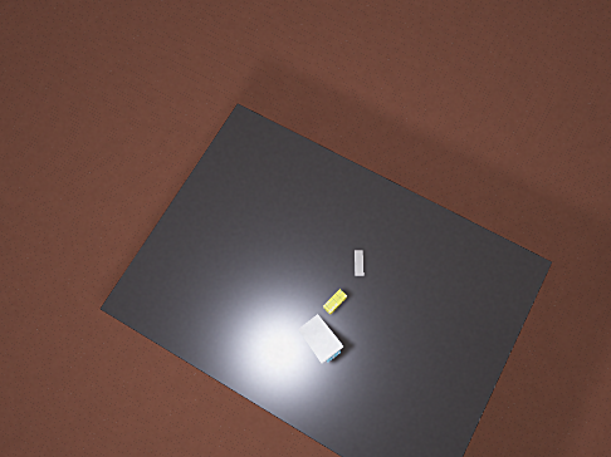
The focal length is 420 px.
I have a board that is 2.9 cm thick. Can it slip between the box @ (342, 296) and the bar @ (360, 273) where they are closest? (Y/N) Y
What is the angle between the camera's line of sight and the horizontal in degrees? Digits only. 73
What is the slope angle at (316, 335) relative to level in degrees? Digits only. 41
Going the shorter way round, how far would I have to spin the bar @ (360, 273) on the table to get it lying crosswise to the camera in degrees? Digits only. 90
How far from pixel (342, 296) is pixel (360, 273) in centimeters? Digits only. 9.7
